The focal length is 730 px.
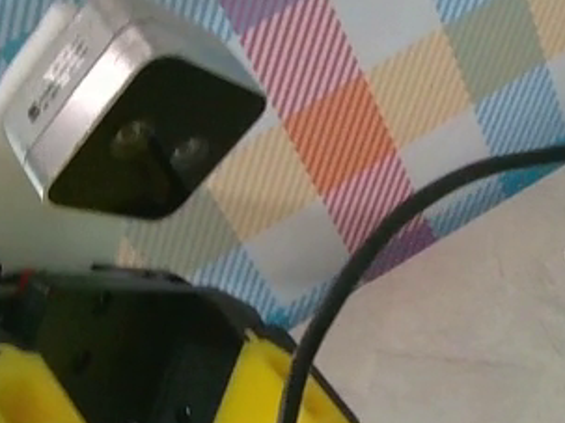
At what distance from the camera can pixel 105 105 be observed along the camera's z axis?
0.450 ft

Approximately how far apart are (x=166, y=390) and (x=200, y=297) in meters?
0.027

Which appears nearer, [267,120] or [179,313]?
[179,313]

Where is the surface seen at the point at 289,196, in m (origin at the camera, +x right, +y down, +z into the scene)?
(0.007, -0.014, 0.694)

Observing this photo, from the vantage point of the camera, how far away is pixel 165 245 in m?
0.676

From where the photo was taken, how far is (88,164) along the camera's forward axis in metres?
0.144

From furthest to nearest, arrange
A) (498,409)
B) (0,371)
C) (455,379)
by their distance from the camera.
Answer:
1. (455,379)
2. (498,409)
3. (0,371)

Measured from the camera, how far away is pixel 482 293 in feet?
1.983

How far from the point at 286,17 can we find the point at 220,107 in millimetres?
498

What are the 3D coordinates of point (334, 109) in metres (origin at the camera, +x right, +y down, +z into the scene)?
(0.048, -0.094, 0.676)

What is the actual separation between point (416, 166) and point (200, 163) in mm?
579

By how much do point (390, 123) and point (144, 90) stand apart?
0.576 metres

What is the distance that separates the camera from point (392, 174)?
71.9 centimetres

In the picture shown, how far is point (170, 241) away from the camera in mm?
676

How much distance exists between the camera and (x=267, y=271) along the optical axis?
2.351 ft

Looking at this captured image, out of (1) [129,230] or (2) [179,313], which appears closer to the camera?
(2) [179,313]

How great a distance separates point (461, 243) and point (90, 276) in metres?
0.537

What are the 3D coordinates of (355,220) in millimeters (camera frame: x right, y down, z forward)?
(71, 9, 725)

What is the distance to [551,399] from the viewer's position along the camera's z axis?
489 mm

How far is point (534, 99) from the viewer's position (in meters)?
0.737

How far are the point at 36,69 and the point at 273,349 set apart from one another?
9.2 cm

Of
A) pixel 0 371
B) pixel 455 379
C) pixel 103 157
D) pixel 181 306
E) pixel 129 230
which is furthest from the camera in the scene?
pixel 129 230

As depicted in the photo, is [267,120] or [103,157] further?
[267,120]
